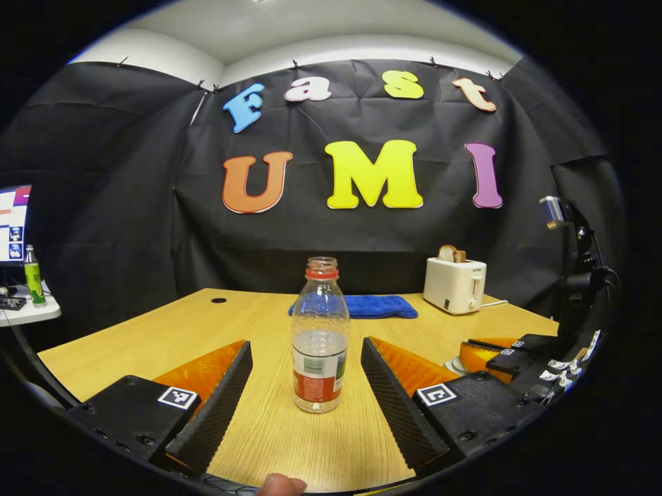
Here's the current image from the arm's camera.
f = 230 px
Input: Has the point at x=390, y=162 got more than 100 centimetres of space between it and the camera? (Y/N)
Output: N
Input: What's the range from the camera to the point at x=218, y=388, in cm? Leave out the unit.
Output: 7.4
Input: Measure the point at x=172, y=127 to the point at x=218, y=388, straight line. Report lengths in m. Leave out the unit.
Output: 1.232
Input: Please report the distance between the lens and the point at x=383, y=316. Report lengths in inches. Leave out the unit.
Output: 21.3
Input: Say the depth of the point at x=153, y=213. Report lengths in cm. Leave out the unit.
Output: 70.8
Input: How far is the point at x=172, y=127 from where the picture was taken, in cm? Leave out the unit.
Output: 71.9
